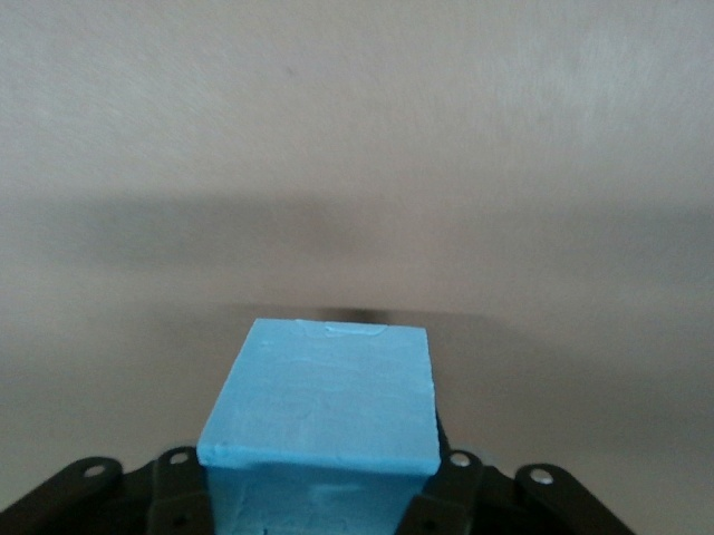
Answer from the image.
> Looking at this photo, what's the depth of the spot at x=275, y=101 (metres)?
~0.163 m
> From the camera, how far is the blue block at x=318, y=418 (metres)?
~0.121 m
